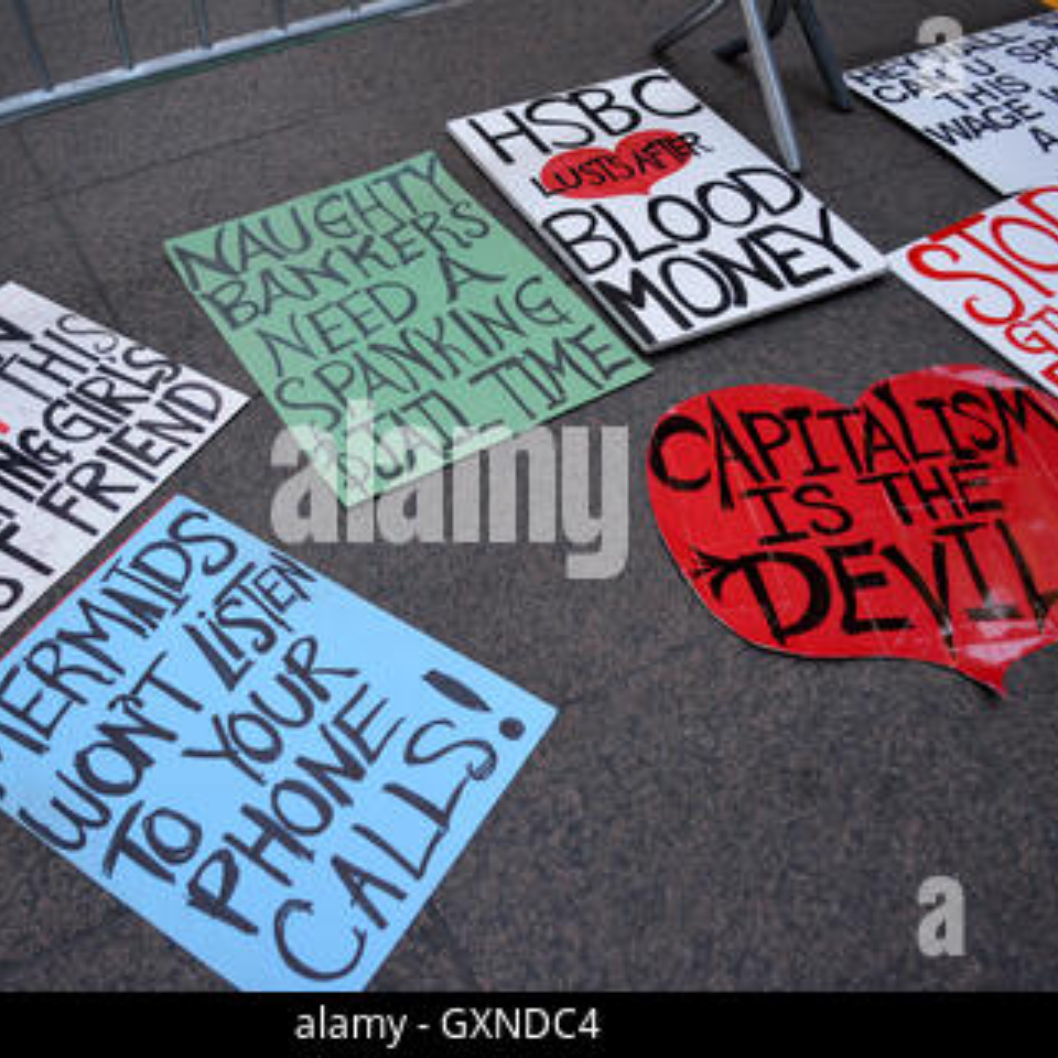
Measured side to side, is the green paper sign at pixel (398,325) larger than 1.4 ft?
Yes
Distance of the green paper sign at pixel (398,325) relative to the white protest sign at pixel (662,206) in feet?
1.6 ft
camera to the red heart shape at pixel (894,517) distance pls
Answer in feet.
4.9 ft
Camera distance of the white protest sign at pixel (662,206) in feet?
5.9 ft
